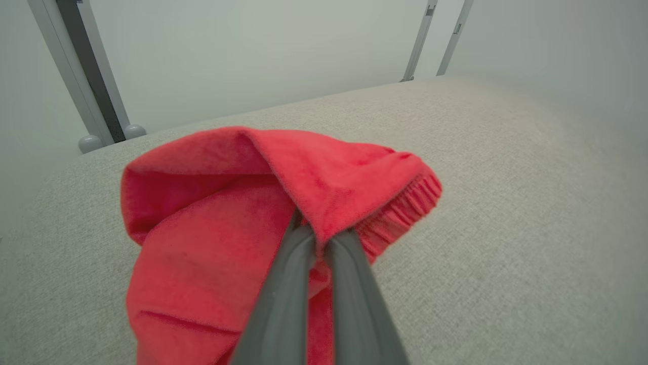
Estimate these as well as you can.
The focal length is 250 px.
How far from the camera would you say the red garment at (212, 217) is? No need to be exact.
0.11 m.
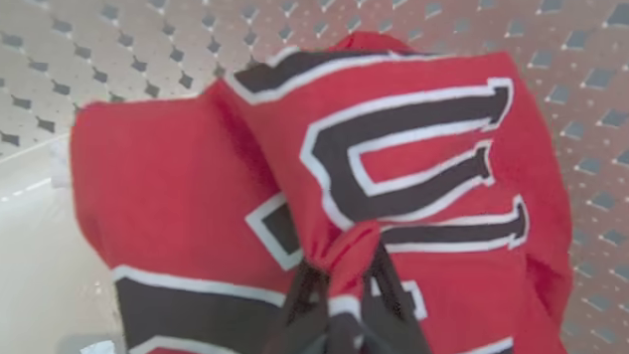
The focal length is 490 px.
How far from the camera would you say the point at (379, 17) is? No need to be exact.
0.16 m.
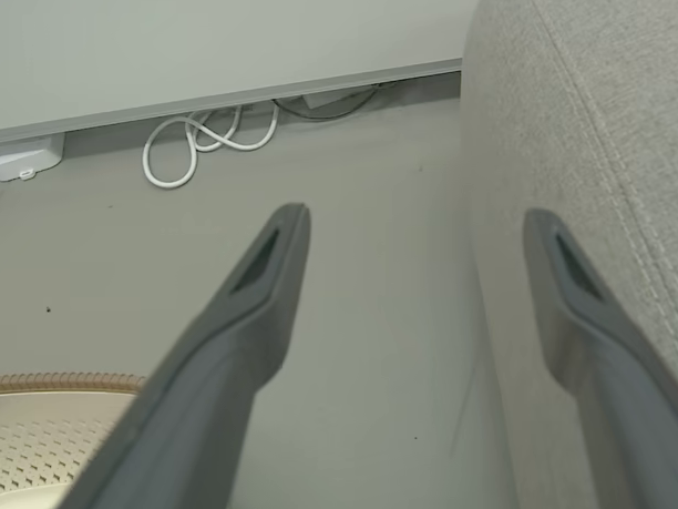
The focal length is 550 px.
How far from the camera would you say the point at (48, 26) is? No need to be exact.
0.68 m.
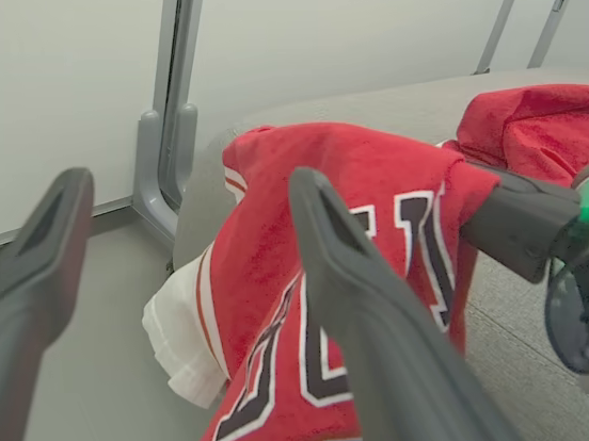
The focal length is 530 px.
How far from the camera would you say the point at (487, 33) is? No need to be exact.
1.55 m.
